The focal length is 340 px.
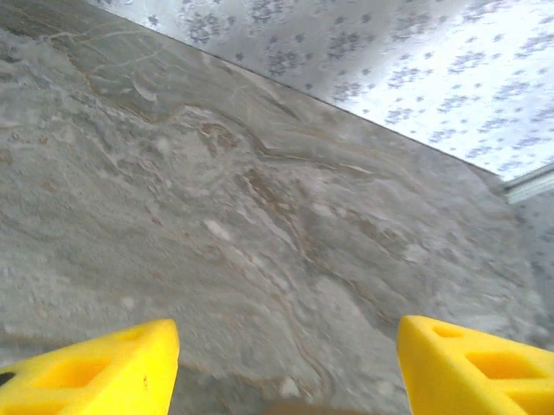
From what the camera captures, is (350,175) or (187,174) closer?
(187,174)

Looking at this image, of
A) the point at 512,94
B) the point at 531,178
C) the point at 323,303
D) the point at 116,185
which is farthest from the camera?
the point at 531,178

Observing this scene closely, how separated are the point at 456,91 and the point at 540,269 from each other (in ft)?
1.578

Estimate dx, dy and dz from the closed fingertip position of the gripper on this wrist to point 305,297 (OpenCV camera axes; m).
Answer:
(0.026, 0.069, 0.300)

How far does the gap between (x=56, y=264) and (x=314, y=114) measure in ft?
1.290

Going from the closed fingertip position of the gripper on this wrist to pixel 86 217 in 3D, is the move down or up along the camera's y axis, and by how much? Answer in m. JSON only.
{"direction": "up", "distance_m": 0.026}

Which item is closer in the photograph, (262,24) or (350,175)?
(262,24)

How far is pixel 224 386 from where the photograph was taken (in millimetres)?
312

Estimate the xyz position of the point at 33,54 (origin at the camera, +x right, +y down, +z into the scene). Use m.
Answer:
(-0.252, -0.156, 0.341)

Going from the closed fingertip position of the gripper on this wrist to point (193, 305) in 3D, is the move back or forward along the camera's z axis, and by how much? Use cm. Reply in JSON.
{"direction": "forward", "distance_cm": 23.4}

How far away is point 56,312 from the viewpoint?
270mm

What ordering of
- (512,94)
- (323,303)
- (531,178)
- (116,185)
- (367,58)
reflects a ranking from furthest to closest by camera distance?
(531,178) → (512,94) → (367,58) → (323,303) → (116,185)

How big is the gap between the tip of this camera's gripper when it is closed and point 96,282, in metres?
0.259

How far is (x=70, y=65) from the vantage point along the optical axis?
14.05 inches

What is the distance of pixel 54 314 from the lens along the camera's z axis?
269 millimetres

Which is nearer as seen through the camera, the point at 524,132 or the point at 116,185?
the point at 116,185

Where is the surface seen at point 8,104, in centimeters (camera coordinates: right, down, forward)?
(-25.3, -9.6, 31.2)

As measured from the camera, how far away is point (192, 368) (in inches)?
12.00

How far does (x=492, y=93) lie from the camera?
546 mm

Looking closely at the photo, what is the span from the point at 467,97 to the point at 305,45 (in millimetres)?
291

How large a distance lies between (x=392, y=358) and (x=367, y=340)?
0.143 feet

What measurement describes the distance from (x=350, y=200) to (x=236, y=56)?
0.258 metres

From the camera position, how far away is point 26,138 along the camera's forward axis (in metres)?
0.308

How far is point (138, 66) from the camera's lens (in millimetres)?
399

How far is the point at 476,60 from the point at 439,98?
8.0cm

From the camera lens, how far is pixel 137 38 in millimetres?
413

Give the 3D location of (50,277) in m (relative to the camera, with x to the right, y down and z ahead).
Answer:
(-0.190, 0.058, 0.277)
